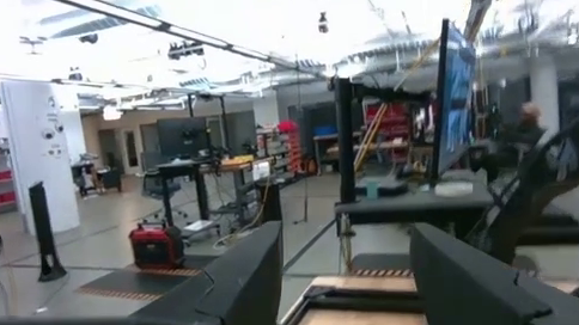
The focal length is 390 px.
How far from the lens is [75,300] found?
3.278 m

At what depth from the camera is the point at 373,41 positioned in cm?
540.7

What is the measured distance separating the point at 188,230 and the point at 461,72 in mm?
3961

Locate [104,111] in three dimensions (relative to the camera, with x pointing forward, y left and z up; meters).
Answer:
(5.902, 2.723, 0.748)

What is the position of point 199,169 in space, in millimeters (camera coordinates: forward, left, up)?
(4741, 1078, -82)

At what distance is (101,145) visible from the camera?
5910mm

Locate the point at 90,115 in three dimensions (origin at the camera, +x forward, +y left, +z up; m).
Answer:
(5.894, 2.928, 0.693)

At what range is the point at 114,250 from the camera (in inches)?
178.42

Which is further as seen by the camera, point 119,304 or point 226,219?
point 226,219

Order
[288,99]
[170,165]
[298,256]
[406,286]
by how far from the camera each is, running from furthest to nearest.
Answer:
[288,99] > [170,165] > [298,256] > [406,286]

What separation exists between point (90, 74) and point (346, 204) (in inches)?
217.30

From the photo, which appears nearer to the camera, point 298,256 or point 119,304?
point 119,304

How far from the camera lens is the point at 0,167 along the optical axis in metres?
5.064

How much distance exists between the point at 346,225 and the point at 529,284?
4.010ft

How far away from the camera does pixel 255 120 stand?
5790 mm

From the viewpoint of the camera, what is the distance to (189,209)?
5250mm

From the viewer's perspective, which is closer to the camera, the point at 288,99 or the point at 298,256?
the point at 298,256

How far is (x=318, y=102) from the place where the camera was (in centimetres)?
576.6

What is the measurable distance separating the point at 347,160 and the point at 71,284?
3450 mm

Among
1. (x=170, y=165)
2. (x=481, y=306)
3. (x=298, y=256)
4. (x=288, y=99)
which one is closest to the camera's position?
(x=481, y=306)

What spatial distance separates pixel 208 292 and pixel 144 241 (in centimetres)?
418.2

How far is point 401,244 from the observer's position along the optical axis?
362.5cm

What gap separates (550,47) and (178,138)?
4920 millimetres
